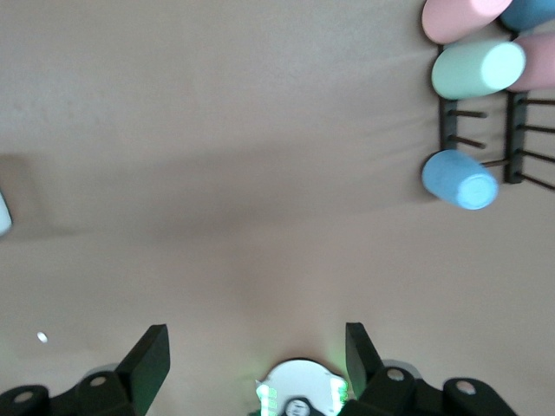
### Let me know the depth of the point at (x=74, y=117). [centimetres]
56.0 centimetres

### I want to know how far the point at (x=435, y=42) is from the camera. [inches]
19.6 inches

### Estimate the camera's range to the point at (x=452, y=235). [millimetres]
610 millimetres

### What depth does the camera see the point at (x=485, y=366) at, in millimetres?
708 millimetres

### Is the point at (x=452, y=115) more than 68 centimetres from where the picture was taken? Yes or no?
no

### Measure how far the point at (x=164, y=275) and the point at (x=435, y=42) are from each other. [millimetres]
617 millimetres

